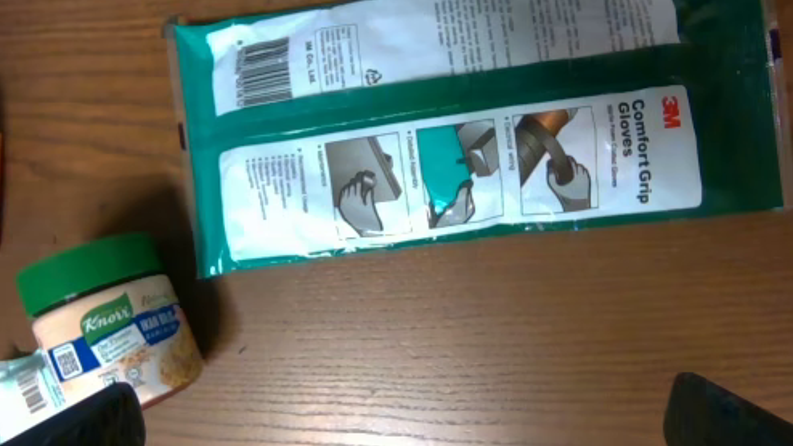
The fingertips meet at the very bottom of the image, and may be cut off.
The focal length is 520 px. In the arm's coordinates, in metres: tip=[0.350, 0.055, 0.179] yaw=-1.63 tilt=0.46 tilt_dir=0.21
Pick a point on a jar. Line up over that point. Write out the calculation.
Jar: pixel (111, 328)
Spot straight below the gripper: (440, 303)
Offset right in the image ≈ -0.151 m
Offset up in the image ≈ -0.008 m
Image right, in the arm's axes = (cos(yaw), sin(yaw)) = (cos(-1.63), sin(-1.63)) = (-0.059, -0.998)
Image up, in the arm's axes = (-sin(yaw), cos(yaw)) = (0.998, -0.059)
Move = offset right · image right + offset up · image up = -0.151 · (-0.059, -0.998) + (-0.008) · (0.998, -0.059) = (0.001, 0.151) m
Goal = tip + move = (0.350, 0.055) + (0.001, 0.151) = (0.351, 0.206) m
Length of the move = √(0.001² + 0.151²) = 0.151 m
Lined up before the move (within 0.02 m)? 0.151 ≥ 0.02, so no
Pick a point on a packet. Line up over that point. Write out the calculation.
Packet: pixel (395, 119)
Spot straight below the gripper: (440, 303)
Offset right in the image ≈ -0.022 m
Offset up in the image ≈ 0.095 m
Image right, in the arm's axes = (cos(yaw), sin(yaw)) = (cos(-1.63), sin(-1.63)) = (-0.059, -0.998)
Image up, in the arm's axes = (-sin(yaw), cos(yaw)) = (0.998, -0.059)
Move = offset right · image right + offset up · image up = -0.022 · (-0.059, -0.998) + 0.095 · (0.998, -0.059) = (0.096, 0.016) m
Goal = tip + move = (0.350, 0.055) + (0.096, 0.016) = (0.446, 0.071) m
Length of the move = √(0.096² + 0.016²) = 0.097 m
Lined up before the move (within 0.02 m)? 0.097 ≥ 0.02, so no
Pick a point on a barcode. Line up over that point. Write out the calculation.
Barcode: pixel (260, 71)
Spot straight below the gripper: (440, 303)
Offset right in the image ≈ -0.094 m
Offset up in the image ≈ 0.124 m
Image right, in the arm's axes = (cos(yaw), sin(yaw)) = (cos(-1.63), sin(-1.63)) = (-0.059, -0.998)
Image up, in the arm's axes = (-sin(yaw), cos(yaw)) = (0.998, -0.059)
Move = offset right · image right + offset up · image up = -0.094 · (-0.059, -0.998) + 0.124 · (0.998, -0.059) = (0.129, 0.086) m
Goal = tip + move = (0.350, 0.055) + (0.129, 0.086) = (0.479, 0.141) m
Length of the move = √(0.129² + 0.086²) = 0.155 m
Lined up before the move (within 0.02 m)? 0.155 ≥ 0.02, so no
